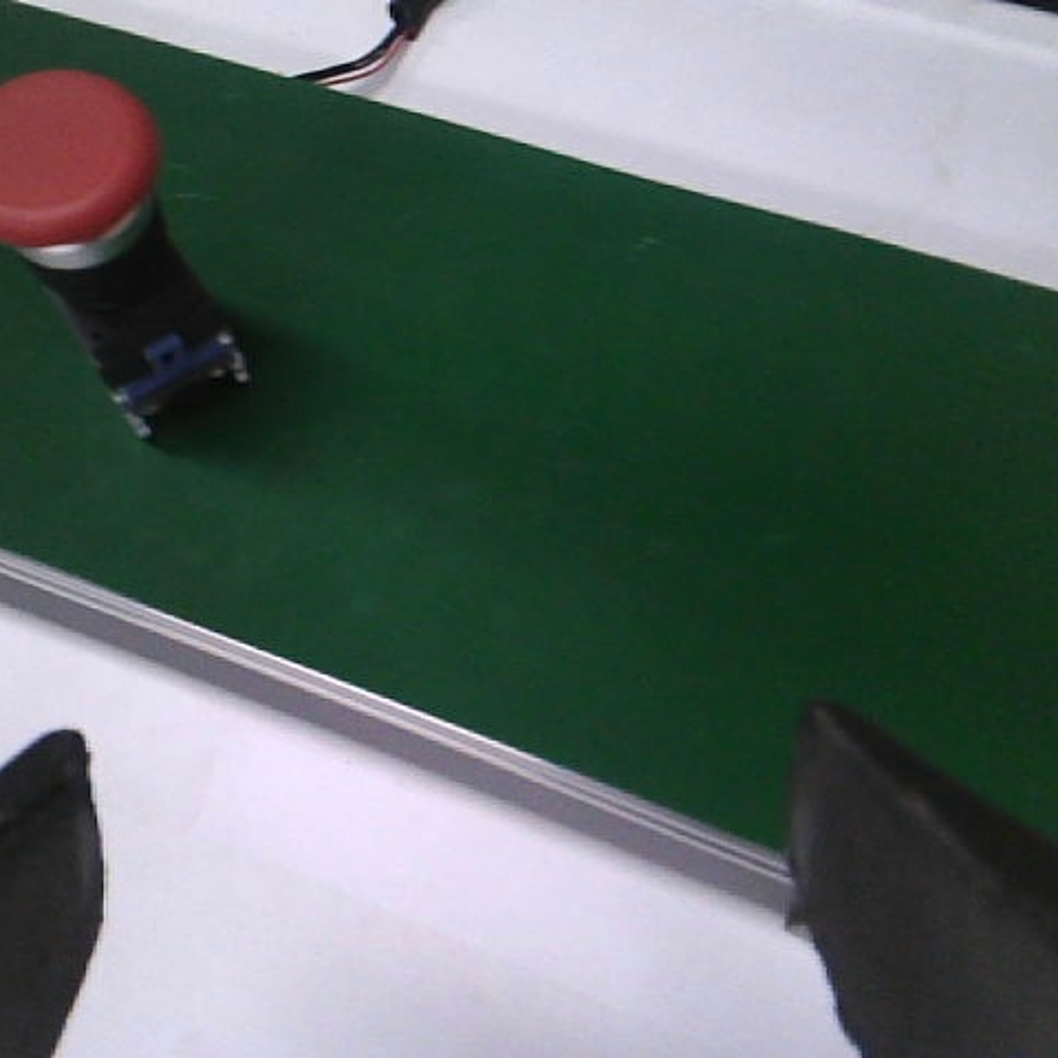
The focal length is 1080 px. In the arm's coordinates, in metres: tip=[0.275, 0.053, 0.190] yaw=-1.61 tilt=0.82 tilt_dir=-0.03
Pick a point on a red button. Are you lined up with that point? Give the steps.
Red button: at (82, 230)
Going straight down, the gripper lands at: (469, 941)
Gap right in the image ≈ -0.061 m
Gap up in the image ≈ 0.101 m
Image right, in the arm's axes = (cos(yaw), sin(yaw)) = (cos(-1.61), sin(-1.61)) = (-0.039, -0.999)
Image up, in the arm's axes = (-sin(yaw), cos(yaw)) = (0.999, -0.039)
Move = gap right × image right + gap up × image up = -0.061 × (-0.039, -0.999) + 0.101 × (0.999, -0.039) = (0.103, 0.057) m
New position = tip + move = (0.275, 0.053) + (0.103, 0.057) = (0.378, 0.110) m
Length of the move = √(0.103² + 0.057²) = 0.118 m
Lined up (within 0.02 m)? 0.118 ≥ 0.02, so no
